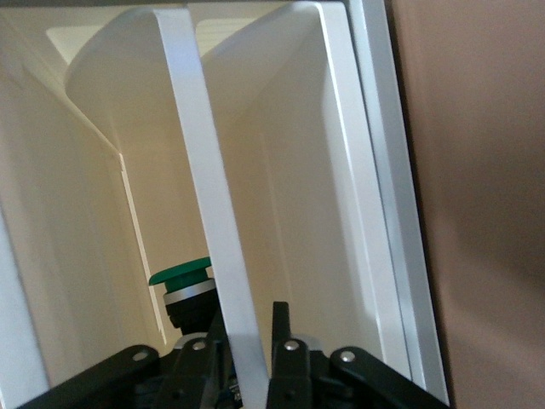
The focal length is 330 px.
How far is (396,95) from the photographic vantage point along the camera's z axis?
144 mm

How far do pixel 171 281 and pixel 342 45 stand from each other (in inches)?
5.83

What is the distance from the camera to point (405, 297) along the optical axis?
14.8 cm

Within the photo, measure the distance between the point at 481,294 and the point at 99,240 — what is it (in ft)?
0.68

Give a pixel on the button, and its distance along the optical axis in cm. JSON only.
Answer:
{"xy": [183, 285], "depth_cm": 18.2}

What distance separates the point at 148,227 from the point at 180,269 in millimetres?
234

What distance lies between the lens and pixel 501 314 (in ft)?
0.39

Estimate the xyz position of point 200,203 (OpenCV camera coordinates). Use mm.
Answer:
(-28, -2, 124)

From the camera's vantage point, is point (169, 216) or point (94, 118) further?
point (169, 216)

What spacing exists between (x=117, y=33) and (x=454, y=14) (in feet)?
0.41

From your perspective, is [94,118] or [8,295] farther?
[94,118]

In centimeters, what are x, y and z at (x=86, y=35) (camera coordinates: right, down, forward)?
(-7.8, -7.1, 13.5)

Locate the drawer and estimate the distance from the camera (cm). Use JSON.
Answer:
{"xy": [222, 255], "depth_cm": 12.7}

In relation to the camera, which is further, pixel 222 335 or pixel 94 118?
pixel 94 118

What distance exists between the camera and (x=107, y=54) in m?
0.14

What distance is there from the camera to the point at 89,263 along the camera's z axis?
0.17 metres

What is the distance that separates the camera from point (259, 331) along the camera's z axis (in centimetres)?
13.2

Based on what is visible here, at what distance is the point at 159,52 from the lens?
0.15 metres

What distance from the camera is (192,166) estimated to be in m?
0.12
